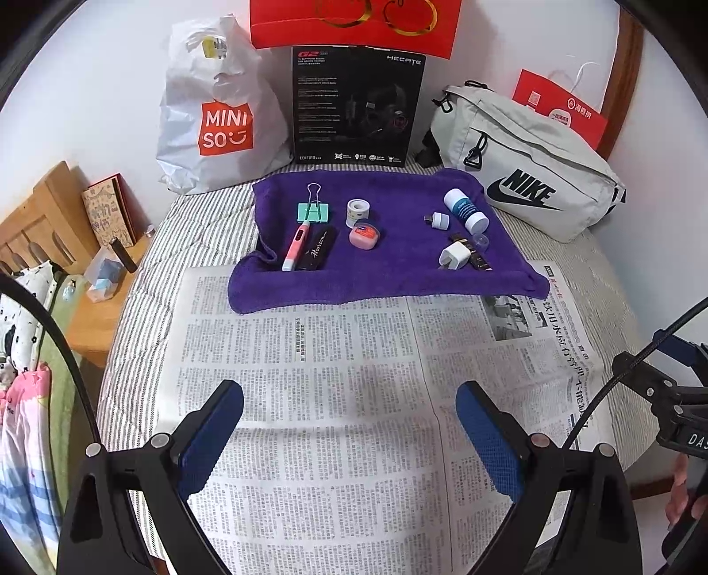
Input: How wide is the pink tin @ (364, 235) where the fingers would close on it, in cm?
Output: roughly 3.4 centimetres
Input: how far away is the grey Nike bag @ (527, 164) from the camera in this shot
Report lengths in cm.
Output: roughly 33.4 centimetres
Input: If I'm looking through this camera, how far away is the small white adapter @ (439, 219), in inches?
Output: roughly 13.7 inches
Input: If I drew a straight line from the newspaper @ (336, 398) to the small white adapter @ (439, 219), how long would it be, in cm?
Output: roughly 27.0 centimetres
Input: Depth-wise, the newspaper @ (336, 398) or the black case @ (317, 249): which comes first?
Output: the newspaper
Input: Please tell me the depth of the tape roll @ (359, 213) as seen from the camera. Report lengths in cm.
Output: roughly 33.1 centimetres
